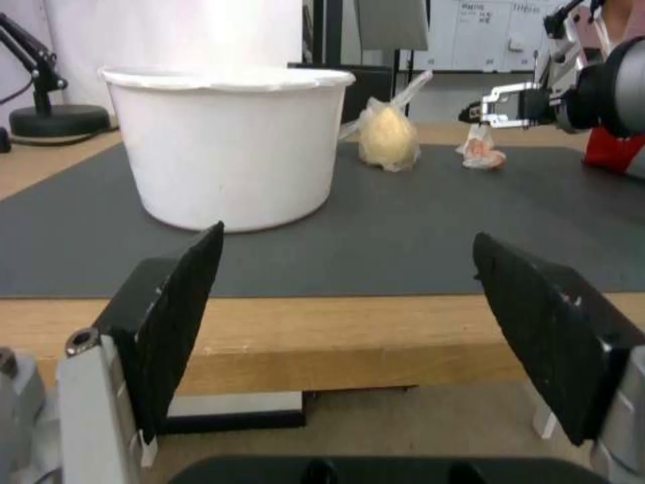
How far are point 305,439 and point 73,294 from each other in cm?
100.4

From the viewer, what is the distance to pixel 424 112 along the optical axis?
9.989ft

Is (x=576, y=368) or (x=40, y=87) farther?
(x=40, y=87)

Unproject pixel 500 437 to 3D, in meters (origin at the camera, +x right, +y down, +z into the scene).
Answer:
(0.607, 0.496, 1.105)

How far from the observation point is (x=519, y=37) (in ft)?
9.224

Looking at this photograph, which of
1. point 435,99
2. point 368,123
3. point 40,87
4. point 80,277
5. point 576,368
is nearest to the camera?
point 576,368

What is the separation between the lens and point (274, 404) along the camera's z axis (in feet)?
3.611

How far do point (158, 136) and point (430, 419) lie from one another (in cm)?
117.3

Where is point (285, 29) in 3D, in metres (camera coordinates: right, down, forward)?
(-0.083, -0.364, 0.739)

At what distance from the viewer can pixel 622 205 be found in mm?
345

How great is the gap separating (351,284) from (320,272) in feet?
0.077

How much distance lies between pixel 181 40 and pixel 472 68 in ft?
9.100

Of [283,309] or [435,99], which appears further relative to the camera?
[435,99]

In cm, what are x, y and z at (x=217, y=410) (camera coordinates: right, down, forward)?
(-35.2, 42.0, 109.2)

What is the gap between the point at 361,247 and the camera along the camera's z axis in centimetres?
25.3

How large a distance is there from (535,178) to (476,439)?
909 millimetres

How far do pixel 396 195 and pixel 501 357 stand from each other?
188 mm

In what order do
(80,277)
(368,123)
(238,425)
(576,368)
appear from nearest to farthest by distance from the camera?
1. (576,368)
2. (80,277)
3. (368,123)
4. (238,425)

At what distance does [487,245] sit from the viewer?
0.118 metres

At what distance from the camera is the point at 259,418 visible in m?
1.096

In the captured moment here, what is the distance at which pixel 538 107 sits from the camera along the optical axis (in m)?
0.390

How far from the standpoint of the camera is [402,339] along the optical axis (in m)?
0.176

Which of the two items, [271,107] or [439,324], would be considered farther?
[271,107]
